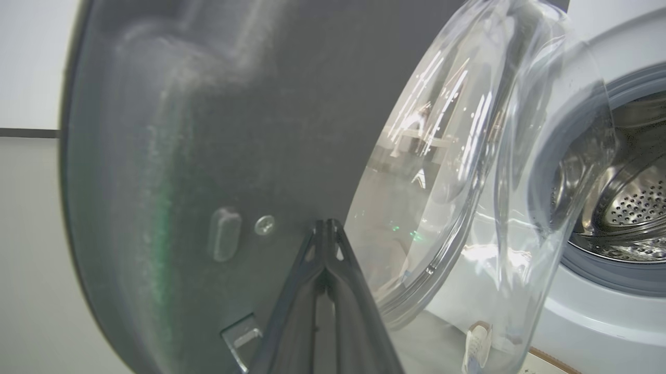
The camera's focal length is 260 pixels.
Along the viewing direction, how far away is the point at x=615, y=292? Use a full sentence. Answer: The camera depth at the point at x=615, y=292 is 36.9 cm.
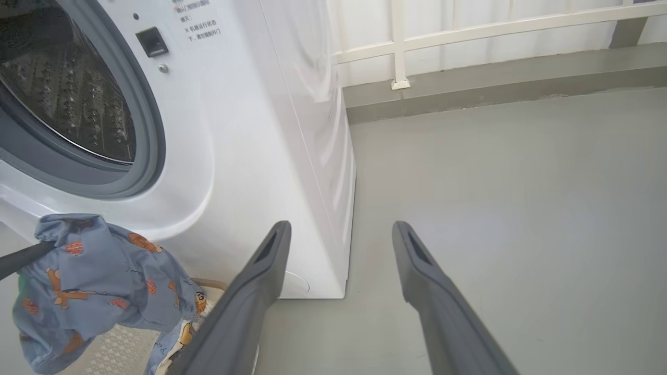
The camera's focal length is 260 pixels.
Along the viewing direction, how far away is the point at x=609, y=312? Use a full sentence. Answer: The camera depth at the point at x=609, y=312 is 35.6 cm.
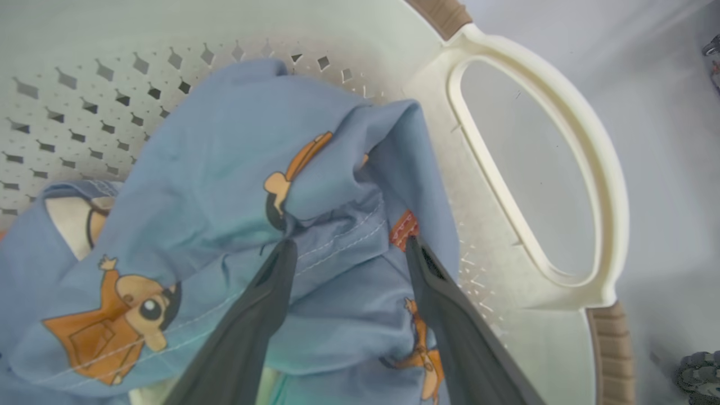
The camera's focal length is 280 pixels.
Along the viewing direction, how far away is the point at x=529, y=180? Use a full sentence. Answer: The camera depth at the point at x=529, y=180 is 30.8 cm.
